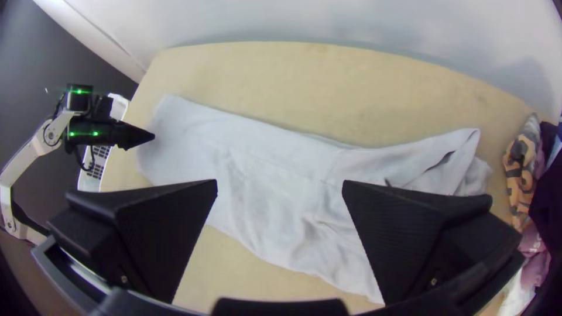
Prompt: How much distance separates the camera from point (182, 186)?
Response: Approx. 74 millimeters

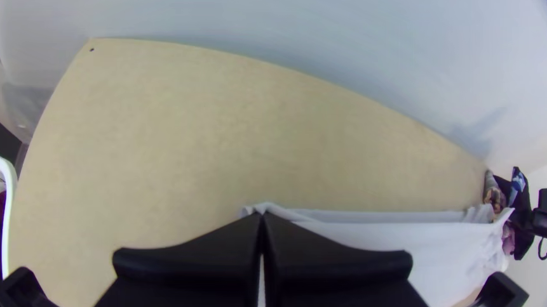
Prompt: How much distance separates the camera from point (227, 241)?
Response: Approx. 62 millimeters

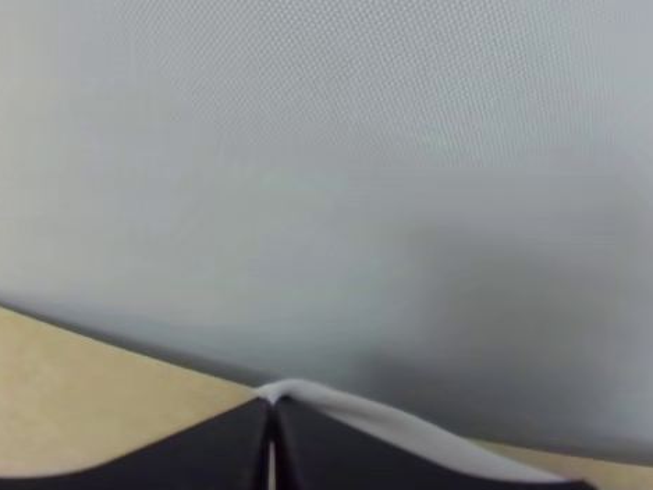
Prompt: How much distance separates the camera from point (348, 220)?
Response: Approx. 153 millimeters

